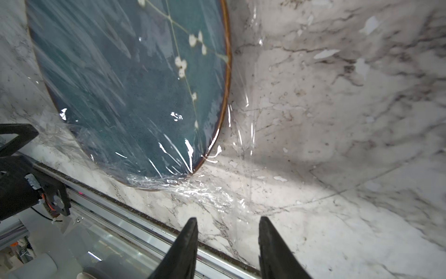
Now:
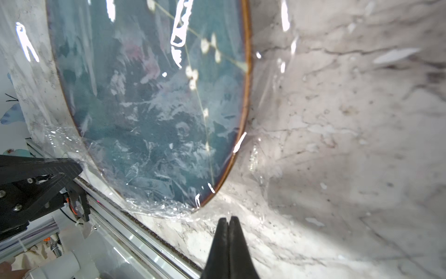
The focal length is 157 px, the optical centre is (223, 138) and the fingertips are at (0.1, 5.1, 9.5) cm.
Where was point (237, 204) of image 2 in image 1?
[222, 174]
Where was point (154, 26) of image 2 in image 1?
[146, 20]
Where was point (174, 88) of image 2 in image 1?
[164, 76]
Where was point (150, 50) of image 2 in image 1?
[143, 41]
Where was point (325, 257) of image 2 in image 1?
[288, 205]
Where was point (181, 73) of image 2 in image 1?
[171, 62]
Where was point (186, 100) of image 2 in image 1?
[176, 86]
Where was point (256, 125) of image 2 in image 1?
[235, 106]
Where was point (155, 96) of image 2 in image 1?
[146, 82]
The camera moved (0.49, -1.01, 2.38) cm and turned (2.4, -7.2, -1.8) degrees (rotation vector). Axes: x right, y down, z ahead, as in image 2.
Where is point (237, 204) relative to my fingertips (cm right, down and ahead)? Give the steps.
Same point in image 1: (222, 174)
Lens distortion: small
Corrected for the turn = (222, 174) rotated by (-2.4, 7.2, 1.8) degrees = (241, 182)
Shift in y = 182 - 204 = -22 px
Pixels from centre = 182 - 138 = 44 px
Depth = (focal length · move down - pixels from centre · move ahead) / shift = (157 · (-1.01) - 44 · 2.38) / (-22) = (-158.57 - 104.72) / (-22) = -263.29 / (-22) = 12.0 cm
Right of the camera ≈ 1.1 cm
Down from the camera ≈ 4.7 cm
From the fingertips = (right, down, depth) - fingertips = (1.1, 4.7, 12.0) - (0.1, 5.1, 9.5) = (1.0, -0.4, 2.5) cm
Between the fingers? no
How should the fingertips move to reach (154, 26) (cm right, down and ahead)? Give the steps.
Same point in image 1: (146, 20)
Lens distortion: small
Corrected for the turn = (146, 20) rotated by (-2.4, 7.2, 1.8) degrees = (174, 33)
Shift in x = 174 - 154 = 20 px
Pixels from centre = 174 - 223 = -49 px
Depth = (focal length · move right - pixels from centre · move ahead) / shift = (157 · 0.49 - (-49) · 2.38) / 20 = (76.93 - (-116.62)) / 20 = 193.55 / 20 = 9.7 cm
Right of the camera ≈ -4.3 cm
Down from the camera ≈ -6.5 cm
From the fingertips = (right, down, depth) - fingertips = (-4.3, -6.5, 9.7) - (0.1, 5.1, 9.5) = (-4.4, -11.6, 0.2) cm
Between the fingers? no
